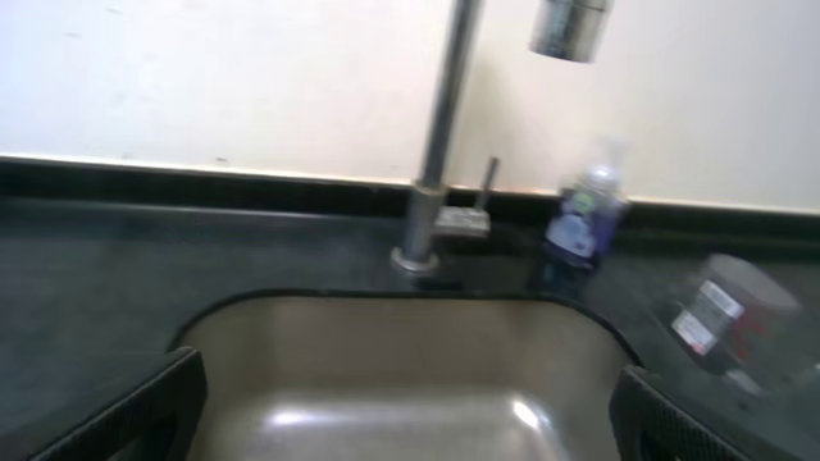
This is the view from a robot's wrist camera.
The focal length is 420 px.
For alignment with the steel sink basin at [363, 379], what lateral step should the arm take? I need it in millimetres. No need to be exact. Reply in plain English. Answer: The TCP must translate sideways to align with the steel sink basin, by 60 mm left.
From the wrist camera, does the soap bottle show up left or right of the gripper? Reply in plain English. Answer: In this image, the soap bottle sits on the gripper's right.
Along the tool's pointing axis, how far past the tip is the steel sink basin? I need it in millimetres. No need to be exact. Reply in plain English. Answer: The fingertips would come level with the steel sink basin after a forward move of 285 mm.
Give the along-axis distance from the fingertip plane to the soap bottle. I need it in millimetres. No need to be exact. Reply in plain English. Answer: Only counting the approach direction, the soap bottle is forward of the fingertip plane by 373 mm.
